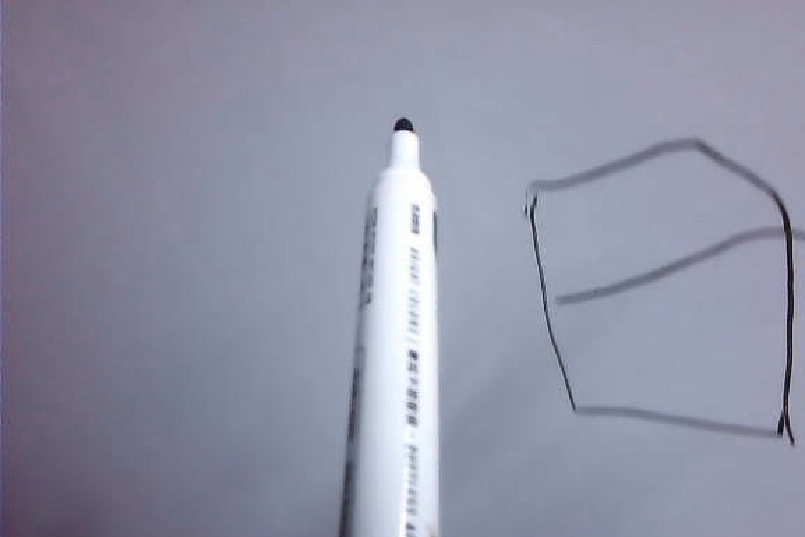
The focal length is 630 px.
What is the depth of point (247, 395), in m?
0.501
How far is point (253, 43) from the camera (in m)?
0.362
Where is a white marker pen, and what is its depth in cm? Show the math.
Position in the image: (392, 473)
Opposite edges: (352, 393), (437, 395)
Size in pixels = √((437 - 352)² + (395 - 393)²) = 85 px
True size ≈ 1.4 cm
Distance from the camera = focal length · true size / size in pixels = 630 · 1.4 / 85 = 10.4 cm
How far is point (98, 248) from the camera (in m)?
0.495
